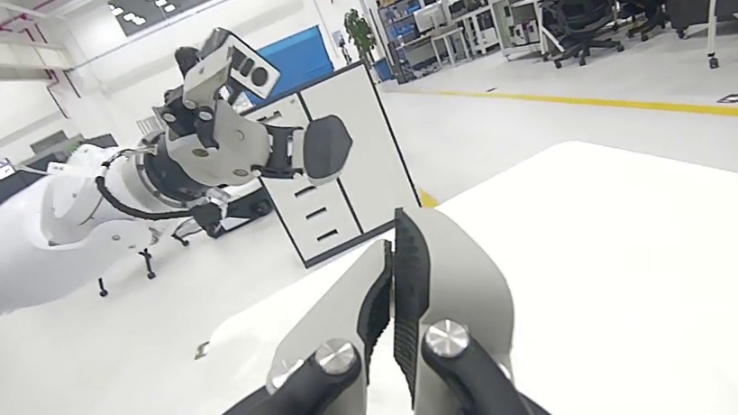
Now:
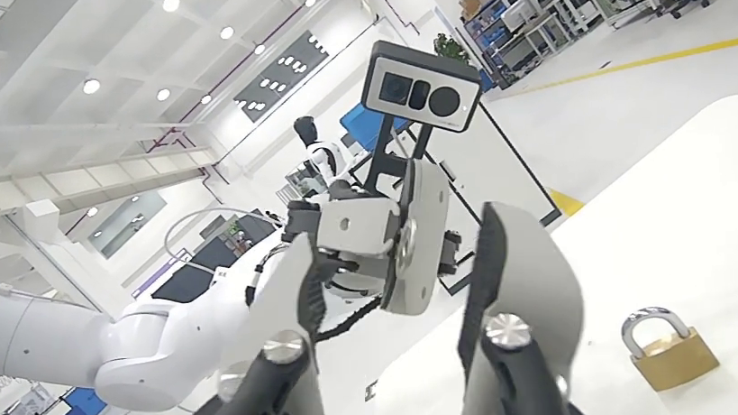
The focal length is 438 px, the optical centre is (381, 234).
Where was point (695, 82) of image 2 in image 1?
[553, 126]
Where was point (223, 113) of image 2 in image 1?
[92, 14]
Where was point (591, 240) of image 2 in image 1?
hidden
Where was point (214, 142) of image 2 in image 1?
[72, 45]
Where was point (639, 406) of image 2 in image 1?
hidden
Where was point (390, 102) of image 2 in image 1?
moved
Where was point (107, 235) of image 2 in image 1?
out of view
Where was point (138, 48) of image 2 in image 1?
out of view
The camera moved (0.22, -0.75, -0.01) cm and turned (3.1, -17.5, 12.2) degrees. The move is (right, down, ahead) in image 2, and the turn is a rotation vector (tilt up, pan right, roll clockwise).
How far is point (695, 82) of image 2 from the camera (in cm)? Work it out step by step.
Match in image 1: (553, 126)
Lens distortion: small
Corrected for the turn = (553, 126) rotated by (-3.1, 17.5, -12.2) degrees = (698, 78)
Shift in y = 78 - 82 = -4 px, too small to triangulate
Estimated depth ≈ 251.5 cm
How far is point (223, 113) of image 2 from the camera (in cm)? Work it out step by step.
Match in image 1: (92, 14)
Lens distortion: too large to triangulate
Estimated depth ≈ 663.7 cm
